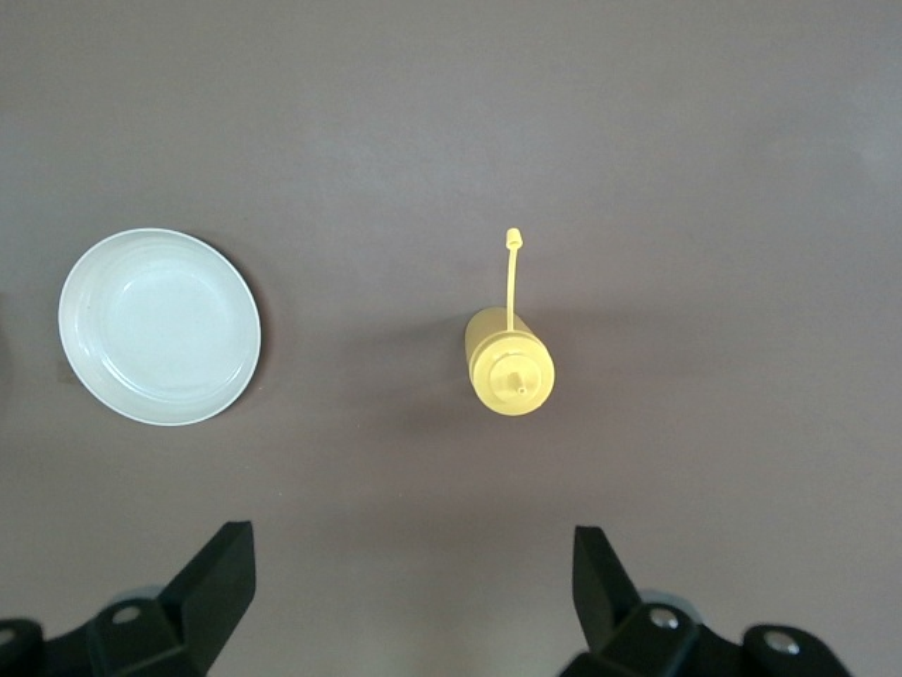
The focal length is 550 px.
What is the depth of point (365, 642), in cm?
63.1
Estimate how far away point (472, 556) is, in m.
0.61
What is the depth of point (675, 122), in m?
0.53
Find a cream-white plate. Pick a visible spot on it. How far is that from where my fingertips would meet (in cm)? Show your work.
Where the fingertips would meet: at (418, 539), depth ≈ 16.4 cm
Cream-white plate: at (158, 313), depth ≈ 55.2 cm
Forward = object depth - fingertip depth = 55.2 - 16.4 = 38.8 cm
Right of the fingertips ≈ -29.0 cm
Down from the fingertips ≈ -8.7 cm
Total distance = √(forward² + right² + down²) = √(38.8² + (-29.0)² + (-8.7)²) = 49.2 cm
